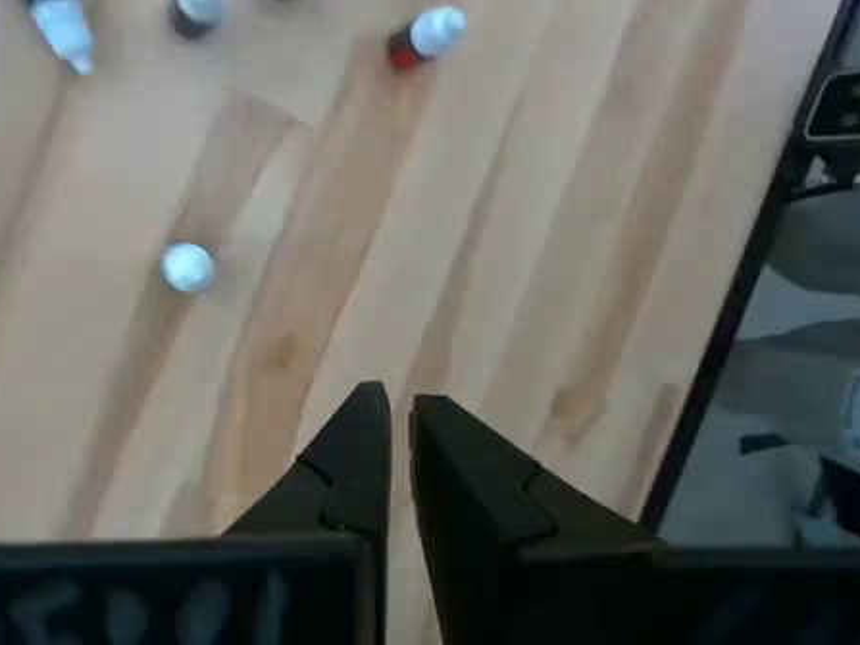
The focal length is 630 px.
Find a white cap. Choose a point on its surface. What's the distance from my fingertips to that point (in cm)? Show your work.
Where the fingertips would meet: pixel (407, 413), depth ≈ 11.0 cm
White cap: pixel (441, 25), depth ≈ 24.6 cm
Forward = object depth - fingertip depth = 24.6 - 11.0 = 13.6 cm
Right of the fingertips ≈ 2.6 cm
Down from the fingertips ≈ -12.9 cm
Total distance = √(forward² + right² + down²) = √(13.6² + 2.6² + (-12.9)²) = 18.9 cm
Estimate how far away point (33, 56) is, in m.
0.232
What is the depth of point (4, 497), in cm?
25.0
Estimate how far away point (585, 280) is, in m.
0.339
